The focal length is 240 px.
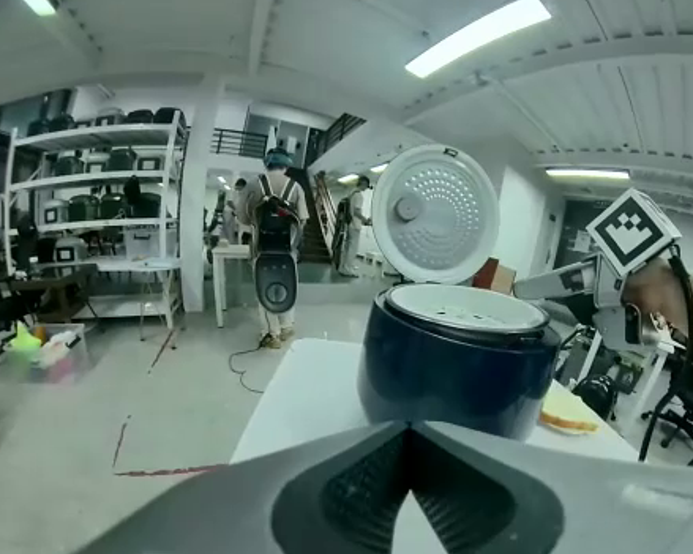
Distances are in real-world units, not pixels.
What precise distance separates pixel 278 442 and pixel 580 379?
80.49 inches

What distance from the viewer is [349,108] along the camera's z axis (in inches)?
115.60

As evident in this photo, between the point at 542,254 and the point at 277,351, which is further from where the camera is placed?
the point at 542,254

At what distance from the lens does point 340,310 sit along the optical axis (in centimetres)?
328.0

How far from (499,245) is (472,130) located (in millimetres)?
1852

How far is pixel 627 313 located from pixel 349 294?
3602 mm

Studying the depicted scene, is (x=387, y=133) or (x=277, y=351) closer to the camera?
(x=277, y=351)

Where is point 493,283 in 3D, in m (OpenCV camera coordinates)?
(2.077, 0.053, 2.981)

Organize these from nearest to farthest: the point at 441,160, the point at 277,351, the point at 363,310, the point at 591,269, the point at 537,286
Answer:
the point at 591,269, the point at 537,286, the point at 441,160, the point at 277,351, the point at 363,310

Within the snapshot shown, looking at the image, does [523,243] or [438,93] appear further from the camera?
[523,243]

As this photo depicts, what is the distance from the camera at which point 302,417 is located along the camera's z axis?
14.42 inches

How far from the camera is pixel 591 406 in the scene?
0.890 m

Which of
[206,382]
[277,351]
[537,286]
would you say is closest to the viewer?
[537,286]

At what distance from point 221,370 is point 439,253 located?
184.6cm

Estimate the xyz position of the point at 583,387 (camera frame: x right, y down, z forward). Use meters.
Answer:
(1.566, 0.732, 0.992)

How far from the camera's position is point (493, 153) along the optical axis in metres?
3.046

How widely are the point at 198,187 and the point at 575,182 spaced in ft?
18.597

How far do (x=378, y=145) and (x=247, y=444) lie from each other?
5.404 m

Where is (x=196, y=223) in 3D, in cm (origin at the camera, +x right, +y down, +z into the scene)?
(-168.6, -61.4, 259.8)

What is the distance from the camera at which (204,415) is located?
1.203 meters

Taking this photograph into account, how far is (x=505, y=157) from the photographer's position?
9.338 feet

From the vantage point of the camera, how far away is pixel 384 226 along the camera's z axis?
417 mm

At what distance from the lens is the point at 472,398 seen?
0.189 m
